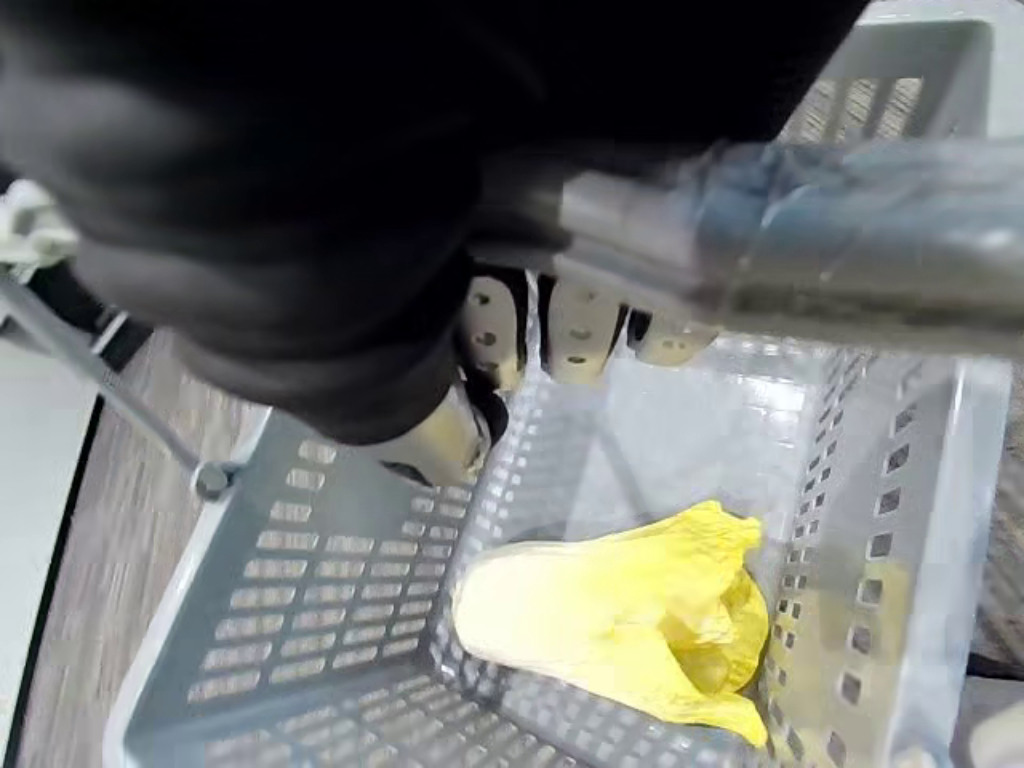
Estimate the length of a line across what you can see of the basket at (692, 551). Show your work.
Real size ≈ 26.6 cm
Edge pixels: (186, 551), (984, 551)
Size in the image = 984 - 186 = 798 px
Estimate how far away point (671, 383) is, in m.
0.34
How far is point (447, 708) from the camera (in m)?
0.30
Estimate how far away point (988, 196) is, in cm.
4.4
